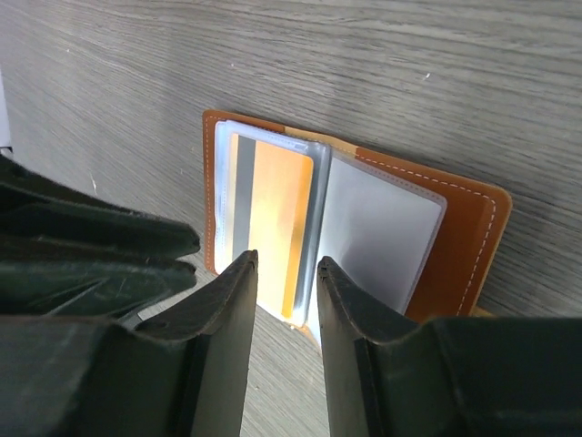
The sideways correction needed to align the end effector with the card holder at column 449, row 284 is 0.060m to the right.
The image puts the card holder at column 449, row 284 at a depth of 0.128m.
